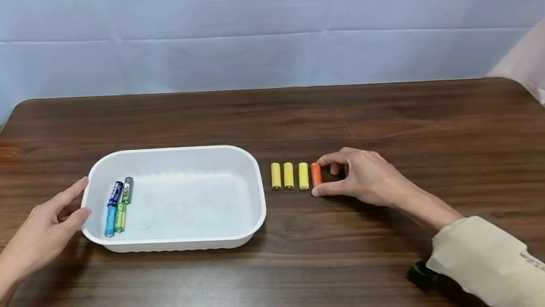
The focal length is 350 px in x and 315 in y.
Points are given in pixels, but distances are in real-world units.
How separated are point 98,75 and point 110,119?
0.337 feet

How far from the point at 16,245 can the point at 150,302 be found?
0.182m

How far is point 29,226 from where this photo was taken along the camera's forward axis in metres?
0.357

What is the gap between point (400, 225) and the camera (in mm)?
544

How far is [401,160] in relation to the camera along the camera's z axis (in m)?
0.625

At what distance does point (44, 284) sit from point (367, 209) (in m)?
0.471

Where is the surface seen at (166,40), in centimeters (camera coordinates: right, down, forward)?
(-18.5, -22.2, 58.2)

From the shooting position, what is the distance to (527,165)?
0.643 m

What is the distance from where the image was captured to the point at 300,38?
625 millimetres

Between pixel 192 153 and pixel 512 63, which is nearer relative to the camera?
pixel 192 153

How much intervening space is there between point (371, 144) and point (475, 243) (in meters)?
0.251

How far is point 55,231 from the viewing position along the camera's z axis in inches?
14.37

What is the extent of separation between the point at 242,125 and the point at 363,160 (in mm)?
229

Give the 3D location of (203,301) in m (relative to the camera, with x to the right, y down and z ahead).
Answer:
(-0.087, 0.207, 0.437)

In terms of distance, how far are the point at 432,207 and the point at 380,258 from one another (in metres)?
0.106

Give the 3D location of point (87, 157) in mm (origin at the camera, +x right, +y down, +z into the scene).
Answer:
(-331, 9, 574)

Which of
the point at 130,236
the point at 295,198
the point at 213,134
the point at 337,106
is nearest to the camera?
the point at 130,236

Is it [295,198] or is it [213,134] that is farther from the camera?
[213,134]

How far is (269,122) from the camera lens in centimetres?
65.5

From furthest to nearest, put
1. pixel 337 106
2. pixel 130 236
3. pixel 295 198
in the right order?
pixel 337 106 → pixel 295 198 → pixel 130 236

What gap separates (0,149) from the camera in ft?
1.869

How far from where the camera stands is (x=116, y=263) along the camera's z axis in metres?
0.454

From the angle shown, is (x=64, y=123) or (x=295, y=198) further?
(x=64, y=123)
